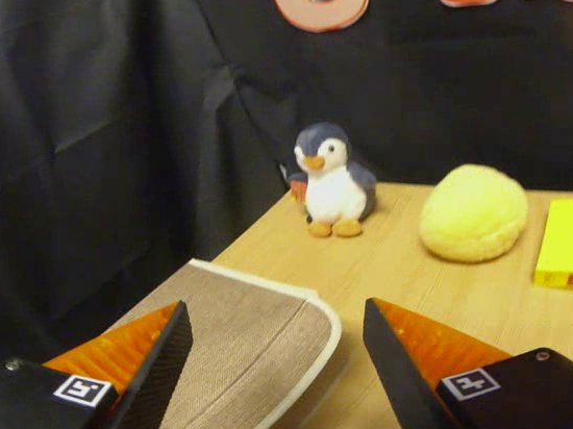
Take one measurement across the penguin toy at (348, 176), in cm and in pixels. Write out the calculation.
Physical size ≈ 12.9 cm
Endpoints: (305, 185), (372, 172)
Size in pixels = √((372 - 305)² + (185 - 172)²) = 68 px
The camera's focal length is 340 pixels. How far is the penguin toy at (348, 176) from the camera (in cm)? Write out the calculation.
Depth = focal length × physical size / size in pixels = 340 × 12.9 / 68 = 64.5 cm
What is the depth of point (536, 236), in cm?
40.8
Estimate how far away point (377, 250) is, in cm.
55.0
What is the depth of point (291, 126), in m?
1.041
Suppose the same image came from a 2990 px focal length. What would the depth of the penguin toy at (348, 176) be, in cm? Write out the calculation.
Depth = focal length × physical size / size in pixels = 2990 × 12.9 / 68 = 567.2 cm
